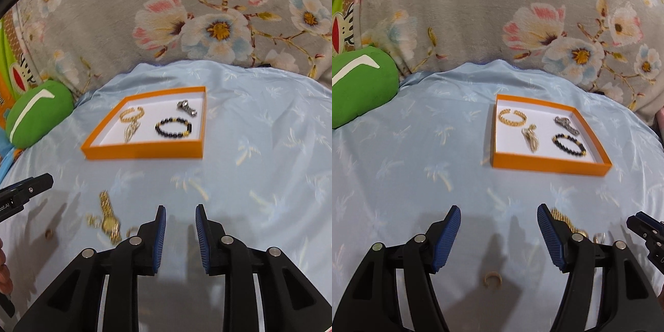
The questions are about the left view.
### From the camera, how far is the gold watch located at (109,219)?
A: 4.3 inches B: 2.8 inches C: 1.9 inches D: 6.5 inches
D: 6.5 inches

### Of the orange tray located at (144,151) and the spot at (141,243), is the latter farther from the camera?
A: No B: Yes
A: No

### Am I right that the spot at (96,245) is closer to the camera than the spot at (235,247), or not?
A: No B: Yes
A: No

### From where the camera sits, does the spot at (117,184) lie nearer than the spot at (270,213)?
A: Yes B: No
B: No

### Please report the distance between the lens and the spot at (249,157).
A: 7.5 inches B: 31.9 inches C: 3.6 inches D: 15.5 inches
A: 7.5 inches

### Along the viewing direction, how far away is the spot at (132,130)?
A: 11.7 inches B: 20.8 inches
A: 11.7 inches

